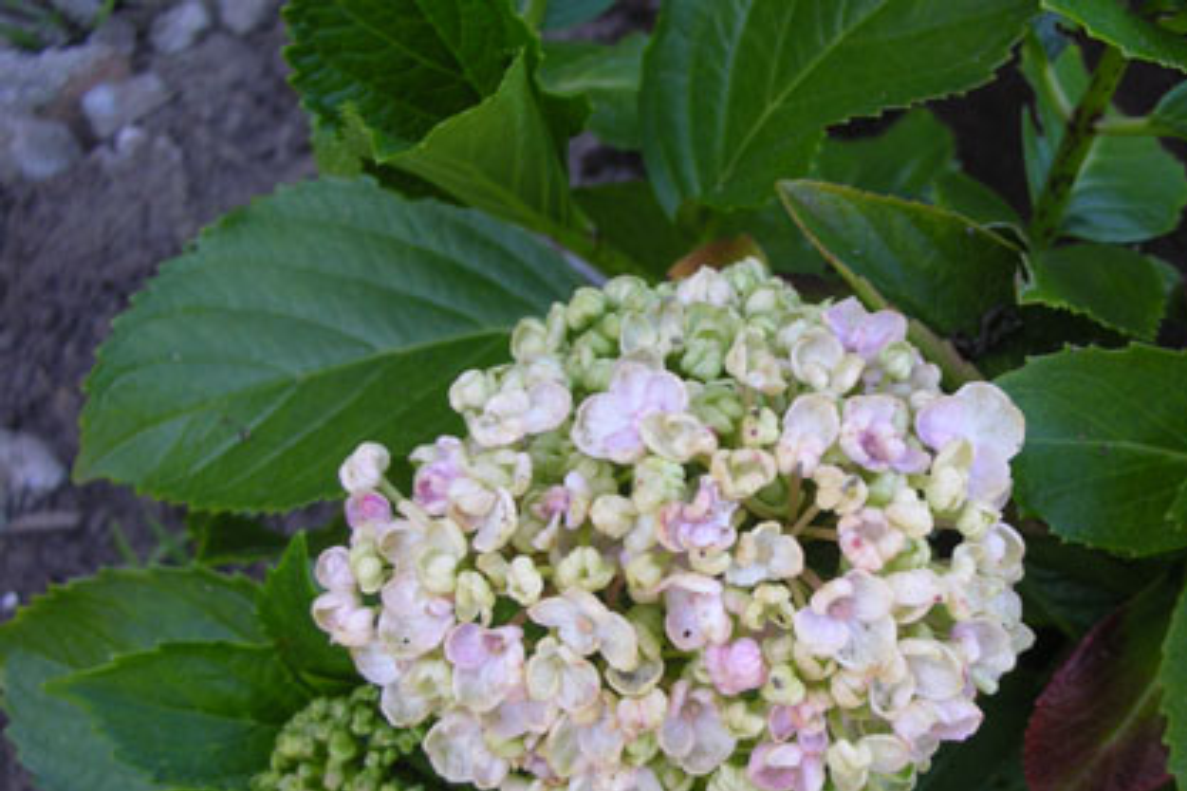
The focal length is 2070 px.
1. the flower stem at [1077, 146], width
~7 millimetres
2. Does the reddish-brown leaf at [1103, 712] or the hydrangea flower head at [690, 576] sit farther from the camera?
the reddish-brown leaf
